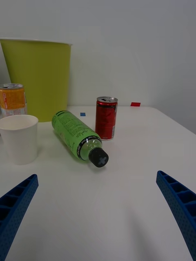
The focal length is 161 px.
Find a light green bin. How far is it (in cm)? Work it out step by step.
Position in the image: (37, 78)
Edge pixels: (10, 79), (68, 83)
Apparent span = √((68 - 10)² + (83 - 79)²) = 58 px
Real span ≈ 16.8 cm
Depth = focal length · real span / apparent span = 161 · 16.8 / 58 = 46.6 cm
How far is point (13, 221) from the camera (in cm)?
9.6
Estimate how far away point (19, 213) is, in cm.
10.5
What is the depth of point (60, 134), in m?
0.37
